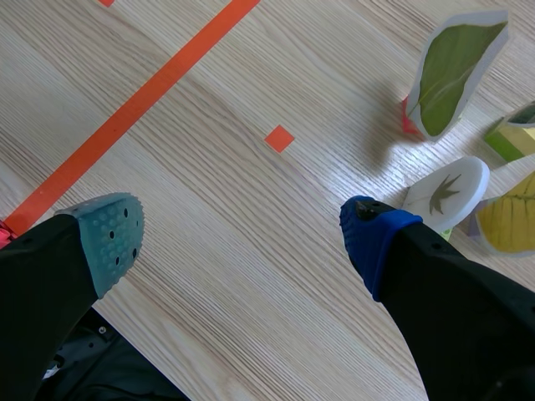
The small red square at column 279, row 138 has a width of 1.9 centimeters.
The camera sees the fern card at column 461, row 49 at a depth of 21.4 centimeters.
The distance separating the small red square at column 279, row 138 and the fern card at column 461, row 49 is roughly 15.4 centimeters.
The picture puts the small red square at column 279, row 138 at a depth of 30.2 centimeters.
